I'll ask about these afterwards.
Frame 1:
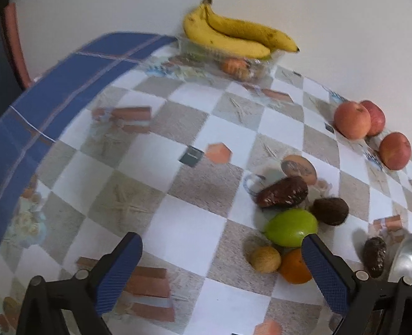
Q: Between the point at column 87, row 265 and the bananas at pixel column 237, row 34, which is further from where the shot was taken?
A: the bananas at pixel column 237, row 34
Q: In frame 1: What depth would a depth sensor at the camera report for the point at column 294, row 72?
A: 37.0 centimetres
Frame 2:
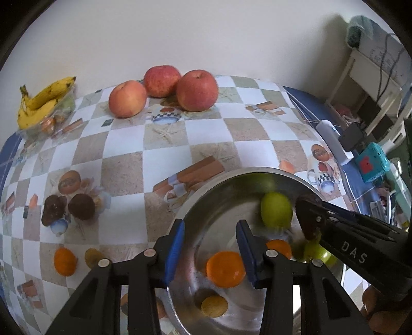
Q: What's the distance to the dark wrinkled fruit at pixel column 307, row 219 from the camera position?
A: 14.0 centimetres
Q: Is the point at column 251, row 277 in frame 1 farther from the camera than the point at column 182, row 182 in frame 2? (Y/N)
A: N
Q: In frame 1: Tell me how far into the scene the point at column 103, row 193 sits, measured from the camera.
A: 18.2 centimetres
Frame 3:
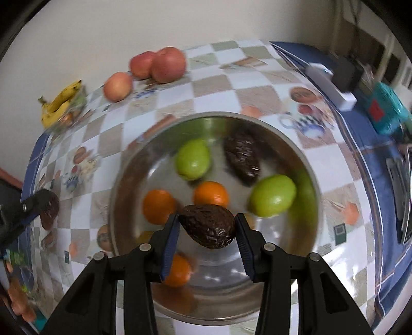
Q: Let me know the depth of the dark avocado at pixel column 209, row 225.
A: 9.9 centimetres
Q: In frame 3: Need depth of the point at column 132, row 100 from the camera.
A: 27.8 centimetres
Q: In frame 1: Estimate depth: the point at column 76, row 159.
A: 19.8 centimetres
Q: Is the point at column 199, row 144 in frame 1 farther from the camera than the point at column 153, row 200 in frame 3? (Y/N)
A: Y
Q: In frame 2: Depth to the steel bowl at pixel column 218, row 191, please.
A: 17.2 centimetres
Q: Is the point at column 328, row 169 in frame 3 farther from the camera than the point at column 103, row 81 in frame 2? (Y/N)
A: N
